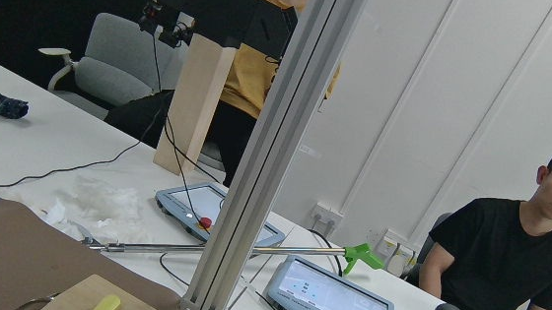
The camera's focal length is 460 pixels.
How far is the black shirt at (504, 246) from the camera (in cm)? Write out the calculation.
Physical span ≈ 39.6 cm
Edges: (496, 199), (516, 307)
Span in the image = √((516 − 496)² + (307 − 199)²) = 110 px
Distance from the camera = focal length × physical span ÷ span in the image = 460 × 39.6 ÷ 110 = 165.6 cm
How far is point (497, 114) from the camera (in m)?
2.286
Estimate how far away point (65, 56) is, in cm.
228.0
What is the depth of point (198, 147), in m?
1.382
